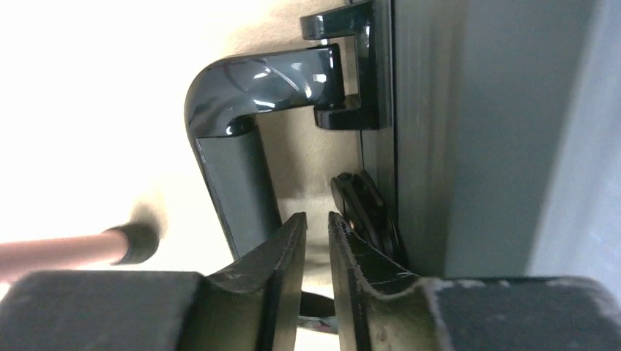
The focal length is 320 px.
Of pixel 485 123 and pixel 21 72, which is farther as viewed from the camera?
pixel 21 72

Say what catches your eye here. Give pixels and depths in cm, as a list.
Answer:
- handle (235,168): 11.5 cm
- case wall (439,146): 6.2 cm

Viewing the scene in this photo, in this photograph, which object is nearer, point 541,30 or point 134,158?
point 541,30

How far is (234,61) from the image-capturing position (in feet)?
0.334

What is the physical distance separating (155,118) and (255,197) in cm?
5.6

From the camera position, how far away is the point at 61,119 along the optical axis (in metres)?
0.128

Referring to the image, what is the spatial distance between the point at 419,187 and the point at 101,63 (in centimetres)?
12.5

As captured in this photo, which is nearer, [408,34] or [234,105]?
[408,34]

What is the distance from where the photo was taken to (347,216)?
126 millimetres

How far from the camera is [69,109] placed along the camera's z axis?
0.415 ft

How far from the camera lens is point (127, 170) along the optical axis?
142 millimetres

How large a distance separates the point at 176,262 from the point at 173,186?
49mm

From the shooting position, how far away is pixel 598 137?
0.157 feet

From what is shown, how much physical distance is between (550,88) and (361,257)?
0.061 metres

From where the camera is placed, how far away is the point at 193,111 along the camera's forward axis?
0.108 meters

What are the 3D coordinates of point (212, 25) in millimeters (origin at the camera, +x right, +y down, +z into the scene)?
(-39, -58, 120)

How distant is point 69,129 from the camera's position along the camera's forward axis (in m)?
0.130

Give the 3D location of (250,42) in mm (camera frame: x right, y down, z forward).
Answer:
(-26, -54, 124)
